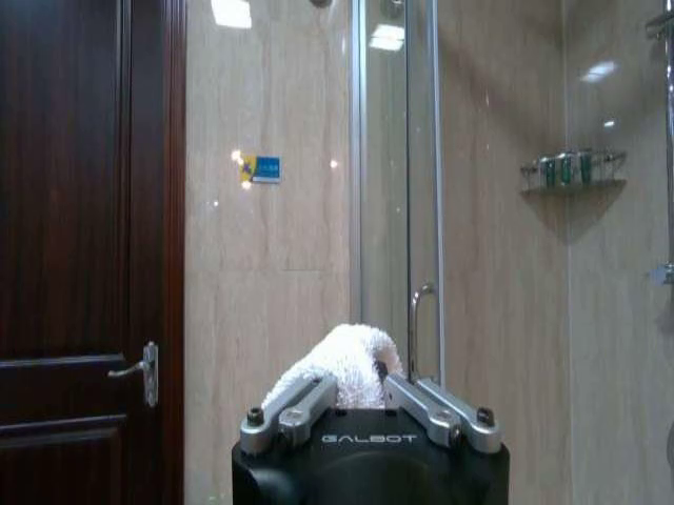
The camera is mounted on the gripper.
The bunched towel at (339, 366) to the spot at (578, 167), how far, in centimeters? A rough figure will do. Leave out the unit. 133
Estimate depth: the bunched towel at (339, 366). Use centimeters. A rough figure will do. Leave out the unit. 17
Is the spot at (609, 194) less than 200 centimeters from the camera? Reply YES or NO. YES
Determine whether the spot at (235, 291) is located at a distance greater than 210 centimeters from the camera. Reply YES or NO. NO
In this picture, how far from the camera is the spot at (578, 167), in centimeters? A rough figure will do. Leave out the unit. 118
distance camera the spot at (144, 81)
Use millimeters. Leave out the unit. 1075
